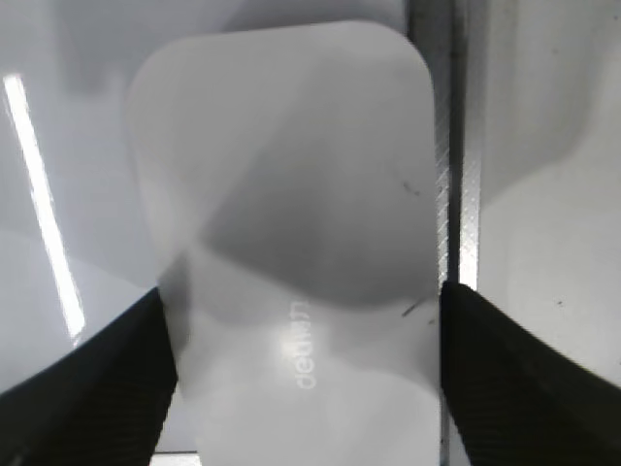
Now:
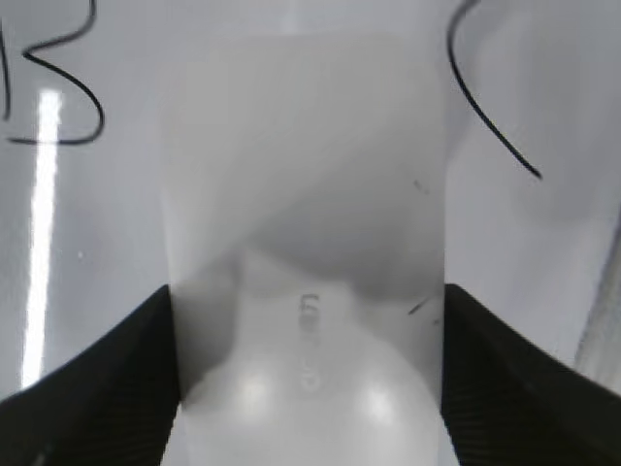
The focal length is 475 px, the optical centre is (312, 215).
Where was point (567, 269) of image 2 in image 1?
out of view
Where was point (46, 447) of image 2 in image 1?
on the gripper
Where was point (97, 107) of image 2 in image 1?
out of view
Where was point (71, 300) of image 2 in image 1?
out of view
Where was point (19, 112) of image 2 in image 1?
out of view
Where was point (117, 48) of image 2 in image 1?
out of view
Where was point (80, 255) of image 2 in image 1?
out of view
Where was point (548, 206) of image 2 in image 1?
out of view
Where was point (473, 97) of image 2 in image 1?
out of view
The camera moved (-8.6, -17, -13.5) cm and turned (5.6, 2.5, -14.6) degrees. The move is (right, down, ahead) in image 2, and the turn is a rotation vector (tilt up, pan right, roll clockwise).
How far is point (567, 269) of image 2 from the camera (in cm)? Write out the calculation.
In image 1: out of view, so can't triangulate
Depth by eye ≈ 22.6 cm
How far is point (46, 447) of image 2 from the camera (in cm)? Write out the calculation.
In image 1: it moves with the camera, so can't triangulate
Depth by eye ≈ 5.9 cm
